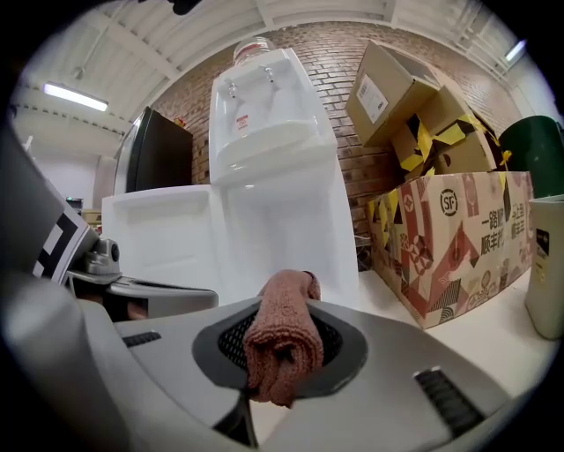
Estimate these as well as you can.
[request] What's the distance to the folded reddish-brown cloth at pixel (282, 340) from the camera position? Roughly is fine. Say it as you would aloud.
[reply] Five centimetres.
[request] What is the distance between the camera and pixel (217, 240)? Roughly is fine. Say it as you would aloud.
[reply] Twenty-nine centimetres.
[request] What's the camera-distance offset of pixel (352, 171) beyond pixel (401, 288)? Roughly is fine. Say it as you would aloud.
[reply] Thirty-one centimetres.
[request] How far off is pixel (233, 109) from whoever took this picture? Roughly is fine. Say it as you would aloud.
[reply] Thirty-one centimetres.
